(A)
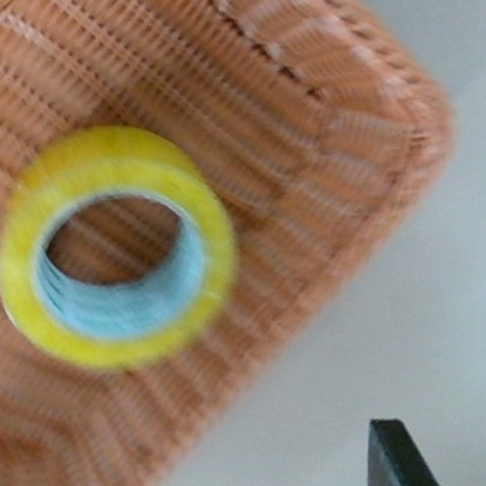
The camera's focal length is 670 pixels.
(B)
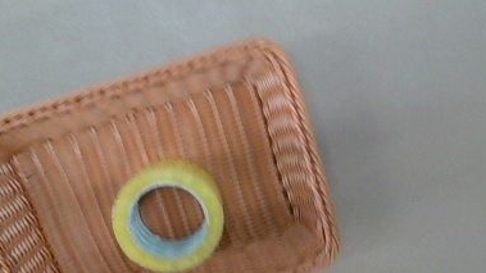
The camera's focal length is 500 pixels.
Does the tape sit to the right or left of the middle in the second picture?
left
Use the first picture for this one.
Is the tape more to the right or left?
left
